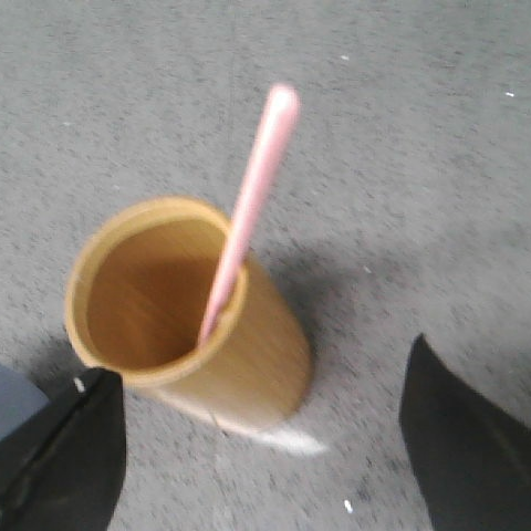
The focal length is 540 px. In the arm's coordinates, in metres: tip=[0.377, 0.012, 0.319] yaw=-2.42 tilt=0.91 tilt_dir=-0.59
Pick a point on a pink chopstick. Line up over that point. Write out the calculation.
Pink chopstick: pixel (278, 121)
Spot straight below the gripper: (389, 494)
Gap right in the picture ≈ 0.007 m (as if seen from straight overhead; perspective puts the point's pixel left of the landing spot)
Gap up in the picture ≈ 0.078 m
Picture right, in the arm's axes = (cos(yaw), sin(yaw)) = (cos(-2.42), sin(-2.42)) = (-0.751, -0.661)
Picture up, in the arm's axes = (-sin(yaw), cos(yaw)) = (0.661, -0.751)
Move = gap right × picture right + gap up × picture up = 0.007 × (-0.751, -0.661) + 0.078 × (0.661, -0.751) = (0.046, -0.063) m
New position = tip + move = (0.377, 0.012) + (0.046, -0.063) = (0.423, -0.051) m
Distance to move = √(0.046² + (-0.063)²) = 0.078 m
Already lined up (within 0.02 m)? 0.078 ≥ 0.02, so no
